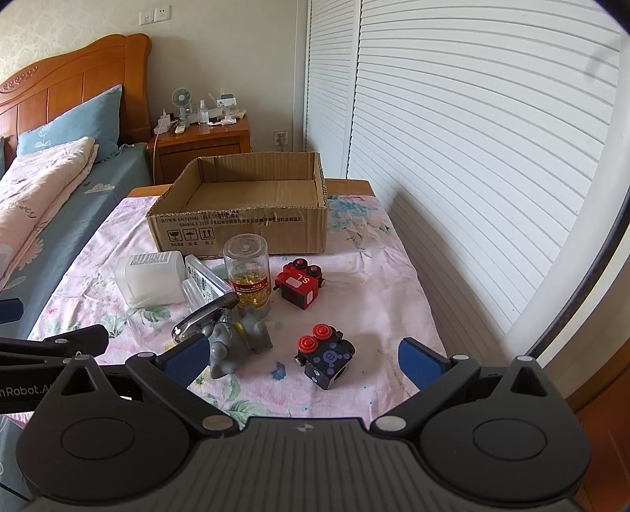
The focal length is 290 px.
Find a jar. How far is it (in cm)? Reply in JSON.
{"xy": [246, 255], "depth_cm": 28.2}
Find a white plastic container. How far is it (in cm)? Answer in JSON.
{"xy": [147, 279], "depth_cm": 31.0}
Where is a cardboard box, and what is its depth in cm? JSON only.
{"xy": [272, 196], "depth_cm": 53.7}
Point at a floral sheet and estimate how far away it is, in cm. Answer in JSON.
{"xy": [373, 297], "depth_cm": 36.0}
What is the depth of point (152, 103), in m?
1.245
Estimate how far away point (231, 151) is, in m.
1.226
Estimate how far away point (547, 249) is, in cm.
29.1
